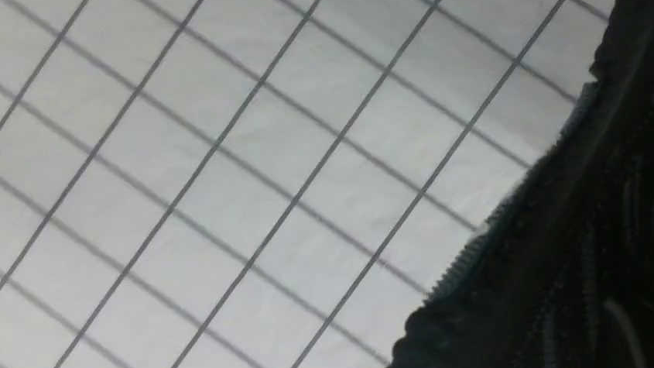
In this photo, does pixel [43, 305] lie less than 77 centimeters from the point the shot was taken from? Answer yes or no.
yes
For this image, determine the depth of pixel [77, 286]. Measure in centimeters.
Around 37.0 centimeters.
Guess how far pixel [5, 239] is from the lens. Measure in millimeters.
Its depth is about 377 millimeters.
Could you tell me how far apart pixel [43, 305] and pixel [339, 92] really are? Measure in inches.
7.4 inches
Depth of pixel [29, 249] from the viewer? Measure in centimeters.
The depth is 37.5 centimeters.
